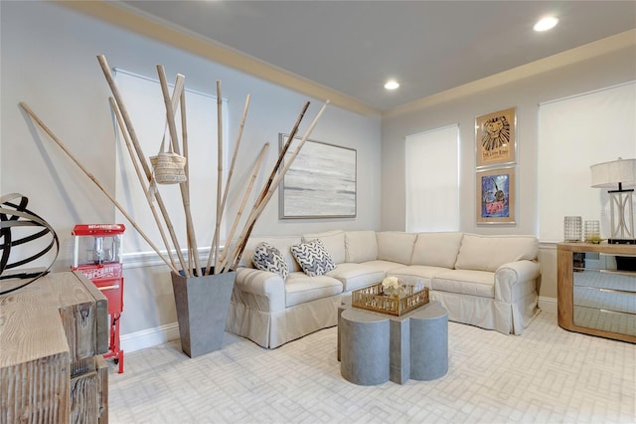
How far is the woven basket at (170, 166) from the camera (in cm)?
199.4
